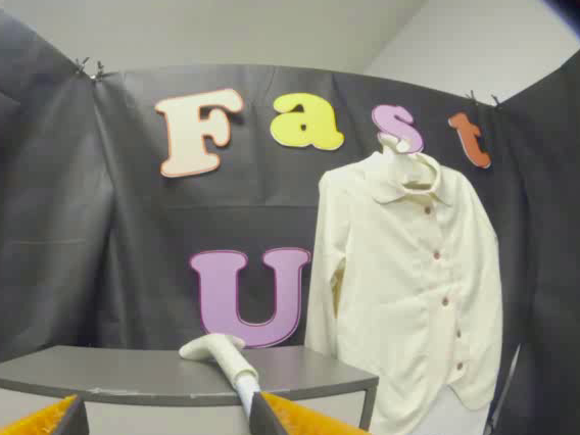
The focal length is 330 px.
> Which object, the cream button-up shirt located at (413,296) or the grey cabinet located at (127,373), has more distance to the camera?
cream button-up shirt
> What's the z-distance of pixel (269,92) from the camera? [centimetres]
109.8
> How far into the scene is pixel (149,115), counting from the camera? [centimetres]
94.7
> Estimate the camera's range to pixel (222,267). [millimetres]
871
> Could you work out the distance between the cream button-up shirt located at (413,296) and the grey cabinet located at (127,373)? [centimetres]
49.8
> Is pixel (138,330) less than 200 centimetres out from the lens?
yes
